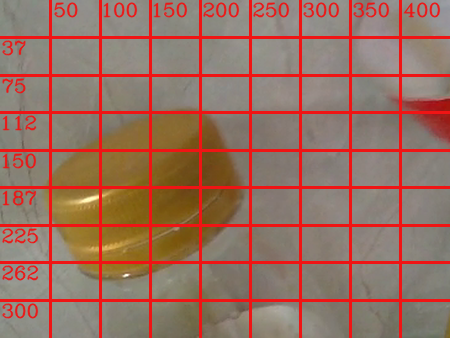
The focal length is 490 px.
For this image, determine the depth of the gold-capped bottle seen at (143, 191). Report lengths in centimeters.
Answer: 8.7cm.
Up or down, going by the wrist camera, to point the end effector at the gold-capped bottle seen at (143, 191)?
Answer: Up.
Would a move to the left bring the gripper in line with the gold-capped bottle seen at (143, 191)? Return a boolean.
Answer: True
